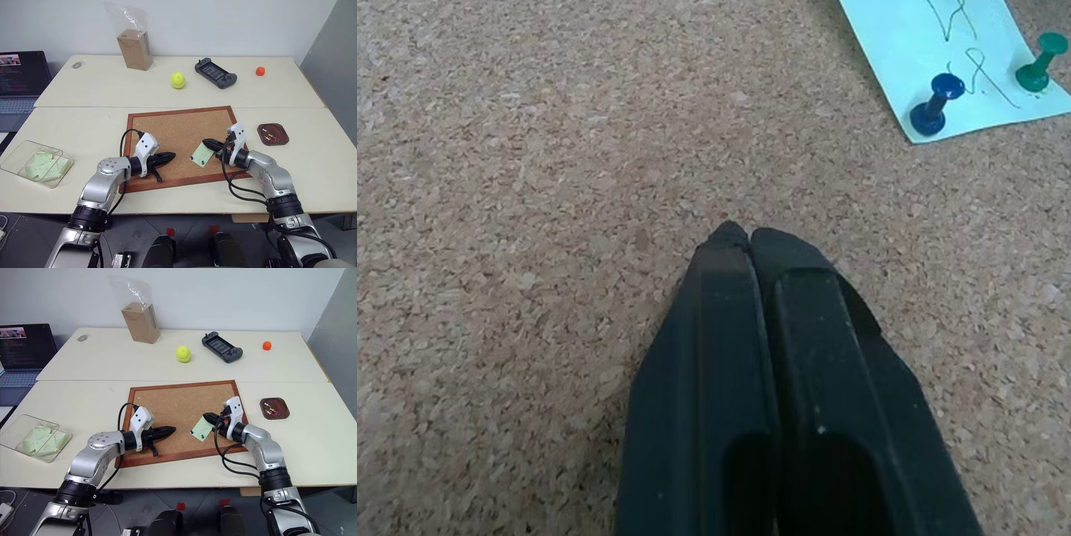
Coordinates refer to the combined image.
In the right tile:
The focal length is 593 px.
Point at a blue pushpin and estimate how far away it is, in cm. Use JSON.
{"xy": [939, 103], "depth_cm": 12.5}
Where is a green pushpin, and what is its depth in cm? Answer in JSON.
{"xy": [1041, 63], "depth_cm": 14.0}
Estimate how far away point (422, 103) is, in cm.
12.1
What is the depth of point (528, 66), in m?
0.131
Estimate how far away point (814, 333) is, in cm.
6.6
